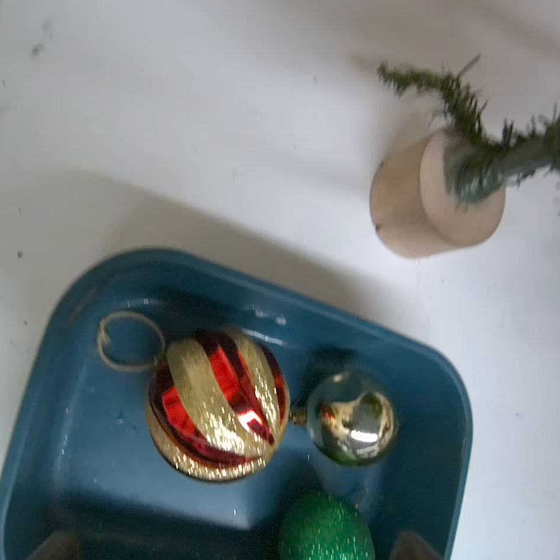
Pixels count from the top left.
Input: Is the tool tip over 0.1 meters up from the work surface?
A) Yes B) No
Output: A)
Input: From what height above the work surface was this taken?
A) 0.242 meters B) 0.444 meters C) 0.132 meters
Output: A)
